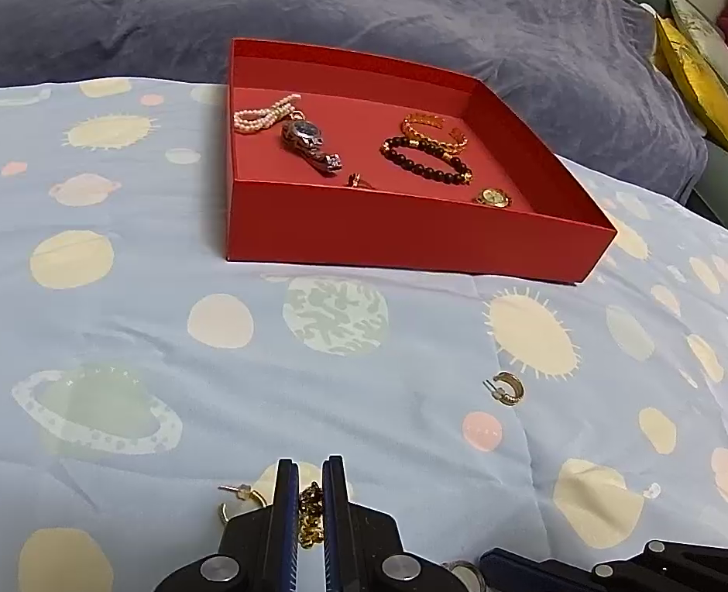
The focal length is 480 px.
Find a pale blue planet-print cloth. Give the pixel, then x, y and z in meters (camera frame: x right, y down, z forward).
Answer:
(80, 340), at (-0.121, 0.016, 0.180)

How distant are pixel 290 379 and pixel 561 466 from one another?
0.445 feet

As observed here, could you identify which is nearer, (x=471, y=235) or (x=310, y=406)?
(x=310, y=406)

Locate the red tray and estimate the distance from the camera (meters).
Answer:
(413, 232), 0.251 meters

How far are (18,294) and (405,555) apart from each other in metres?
0.208

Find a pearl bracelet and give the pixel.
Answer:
(263, 115)

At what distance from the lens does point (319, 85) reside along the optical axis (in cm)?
41.1

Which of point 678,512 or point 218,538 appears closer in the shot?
point 218,538

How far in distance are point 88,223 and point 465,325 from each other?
0.695 ft

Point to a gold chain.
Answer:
[310, 518]

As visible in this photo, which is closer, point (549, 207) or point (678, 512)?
point (678, 512)

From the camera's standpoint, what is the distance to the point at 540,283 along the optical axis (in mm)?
305

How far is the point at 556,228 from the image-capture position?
271mm

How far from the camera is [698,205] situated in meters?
1.049

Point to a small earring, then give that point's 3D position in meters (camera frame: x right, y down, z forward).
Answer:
[242, 493], at (-0.043, 0.070, 0.158)

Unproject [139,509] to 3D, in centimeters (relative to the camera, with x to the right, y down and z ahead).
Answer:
(-7.7, 7.3, 14.1)

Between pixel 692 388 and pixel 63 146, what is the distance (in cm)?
47.8

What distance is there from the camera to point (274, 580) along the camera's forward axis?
7.0 cm

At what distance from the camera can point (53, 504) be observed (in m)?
0.130

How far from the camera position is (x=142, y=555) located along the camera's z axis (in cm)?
13.0

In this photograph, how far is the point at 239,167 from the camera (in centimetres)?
30.1

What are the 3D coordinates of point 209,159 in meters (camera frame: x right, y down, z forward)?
(-0.100, -0.094, 0.301)
